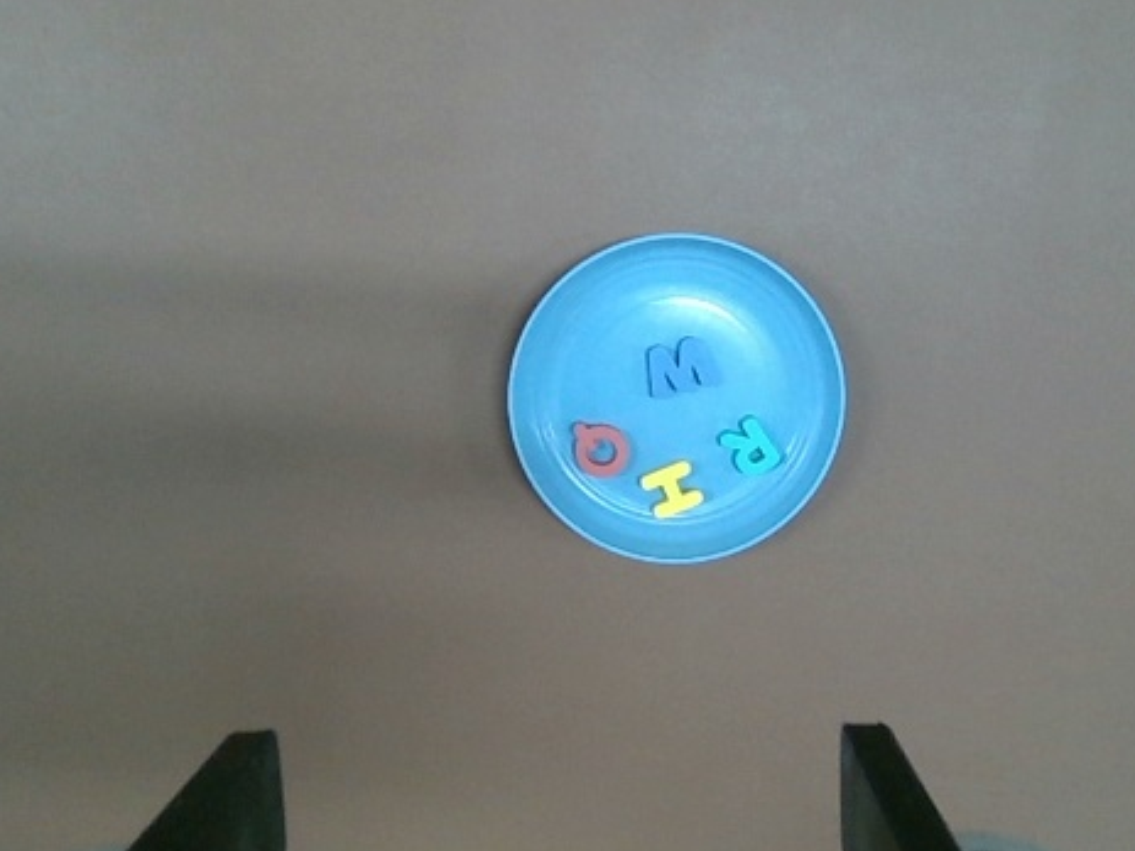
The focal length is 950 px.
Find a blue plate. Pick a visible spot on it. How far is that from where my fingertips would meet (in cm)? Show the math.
Where the fingertips would meet: pixel (562, 739), depth: about 16.4 cm
Blue plate: pixel (677, 366), depth: about 56.9 cm
Ahead = object depth - fingertip depth = 56.9 - 16.4 = 40.5 cm
Right of the fingertips: about 4.2 cm
Down from the fingertips: about -7.6 cm
Straight-line distance = sqrt(ahead^2 + right^2 + down^2) = sqrt(40.5^2 + 4.2^2 + (-7.6)^2) = 41.4 cm
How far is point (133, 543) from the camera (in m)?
0.596
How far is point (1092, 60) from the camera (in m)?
0.540
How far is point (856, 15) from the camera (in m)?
0.536
